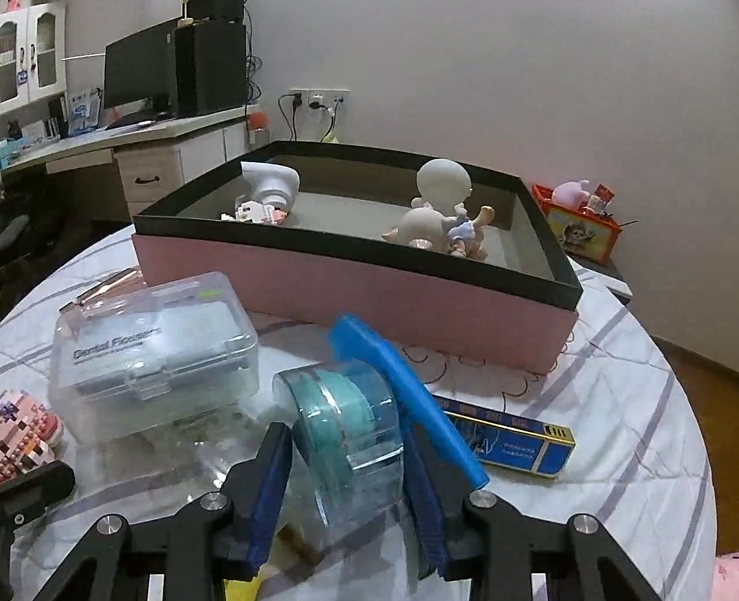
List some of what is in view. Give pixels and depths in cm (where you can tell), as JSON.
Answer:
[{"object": "clear tape dispenser", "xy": [347, 429]}, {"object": "pink box", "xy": [352, 289], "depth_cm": 19.0}, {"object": "blue comb", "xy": [399, 376], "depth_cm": 13.6}]

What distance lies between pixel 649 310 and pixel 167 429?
1.869 metres

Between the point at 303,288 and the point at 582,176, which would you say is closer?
the point at 303,288

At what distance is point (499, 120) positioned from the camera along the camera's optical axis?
3.735 ft

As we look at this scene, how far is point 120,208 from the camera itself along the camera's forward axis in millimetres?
1812

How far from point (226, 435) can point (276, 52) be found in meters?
1.503

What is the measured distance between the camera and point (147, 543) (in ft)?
0.174

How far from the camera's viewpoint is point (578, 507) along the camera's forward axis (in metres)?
0.121

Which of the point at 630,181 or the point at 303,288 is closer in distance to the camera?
the point at 303,288

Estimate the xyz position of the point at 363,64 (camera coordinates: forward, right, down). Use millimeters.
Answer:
(1134, -4, -889)

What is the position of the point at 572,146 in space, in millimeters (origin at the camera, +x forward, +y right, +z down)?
(1106, 764, -599)

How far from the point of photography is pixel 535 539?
0.061 meters

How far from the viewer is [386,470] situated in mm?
99

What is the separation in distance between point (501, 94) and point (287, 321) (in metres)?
1.276

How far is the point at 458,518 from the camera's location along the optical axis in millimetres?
67

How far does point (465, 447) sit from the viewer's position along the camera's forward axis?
0.118 m

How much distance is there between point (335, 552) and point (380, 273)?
13.0 centimetres

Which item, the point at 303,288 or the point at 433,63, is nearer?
the point at 303,288
